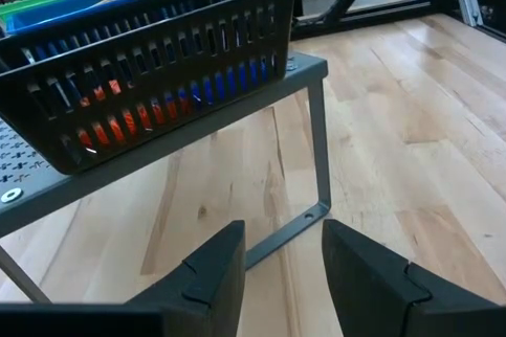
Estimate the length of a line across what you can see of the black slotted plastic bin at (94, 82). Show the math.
True size ~ 14.1 cm
Edge pixels: (1, 117), (289, 28)
Size in pixels = sqrt((289 - 1)**2 + (117 - 28)**2) = 301 px
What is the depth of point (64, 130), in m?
0.143
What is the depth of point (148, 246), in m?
0.303
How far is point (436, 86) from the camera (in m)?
0.436
